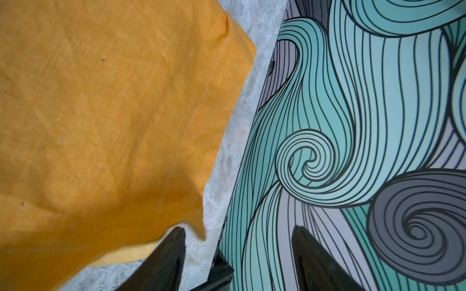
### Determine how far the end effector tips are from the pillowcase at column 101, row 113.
132 mm

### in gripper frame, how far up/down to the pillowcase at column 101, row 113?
51 mm up

